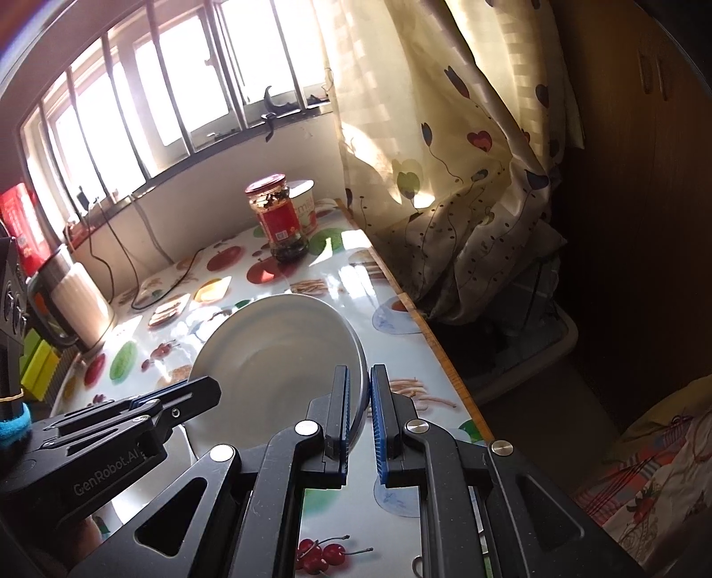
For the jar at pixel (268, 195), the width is 56 millimeters.
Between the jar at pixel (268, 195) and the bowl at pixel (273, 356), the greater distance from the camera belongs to the jar.
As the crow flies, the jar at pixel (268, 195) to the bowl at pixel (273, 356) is 282 millimeters.
